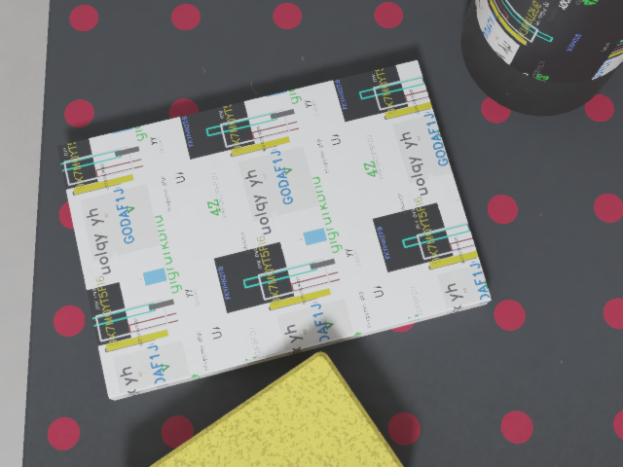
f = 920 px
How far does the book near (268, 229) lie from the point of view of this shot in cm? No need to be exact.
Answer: About 42 centimetres.
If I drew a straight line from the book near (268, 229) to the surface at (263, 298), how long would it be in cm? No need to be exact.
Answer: About 3 centimetres.
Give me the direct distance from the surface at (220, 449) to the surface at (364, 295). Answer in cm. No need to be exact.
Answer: About 9 centimetres.
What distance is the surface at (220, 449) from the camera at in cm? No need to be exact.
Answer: About 37 centimetres.
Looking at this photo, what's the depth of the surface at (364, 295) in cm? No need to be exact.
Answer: About 41 centimetres.
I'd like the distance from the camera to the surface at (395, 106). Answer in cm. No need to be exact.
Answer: About 43 centimetres.
